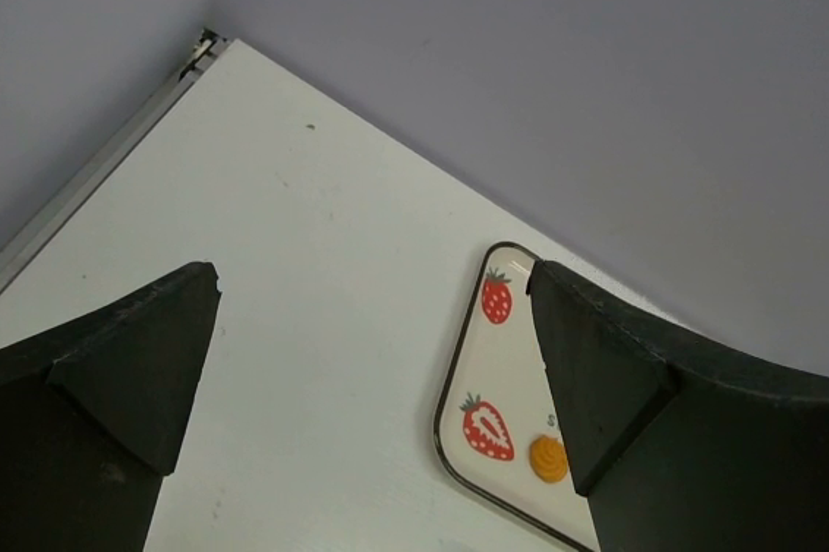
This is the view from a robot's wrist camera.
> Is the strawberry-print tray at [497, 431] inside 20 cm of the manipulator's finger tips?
No
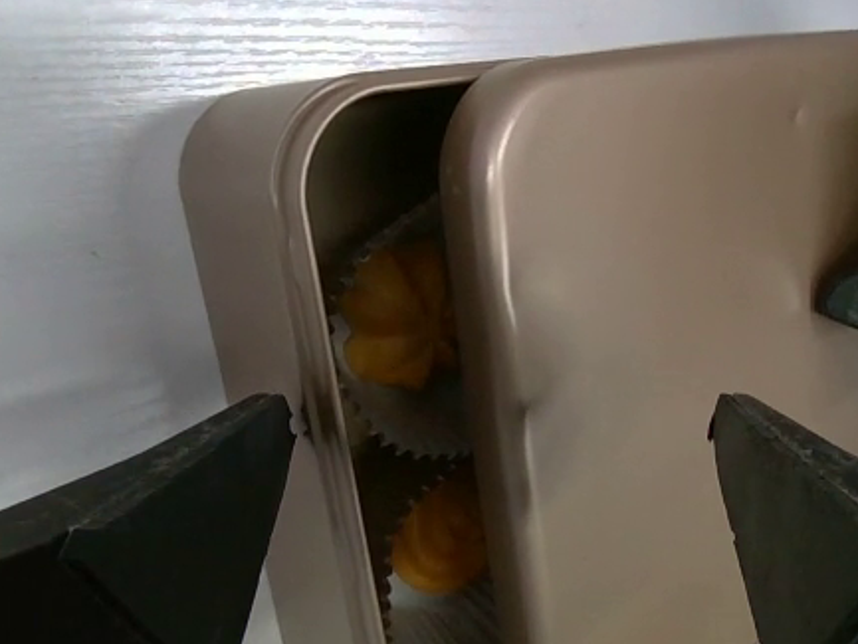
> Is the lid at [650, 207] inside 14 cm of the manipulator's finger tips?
Yes
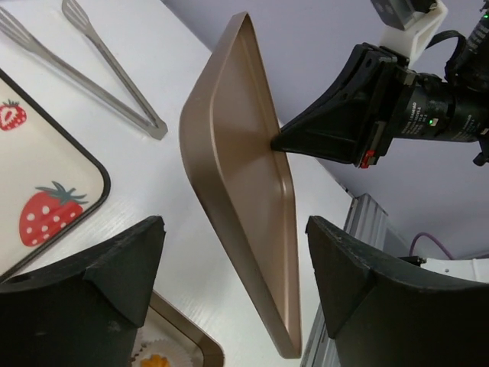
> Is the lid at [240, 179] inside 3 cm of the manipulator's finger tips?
No
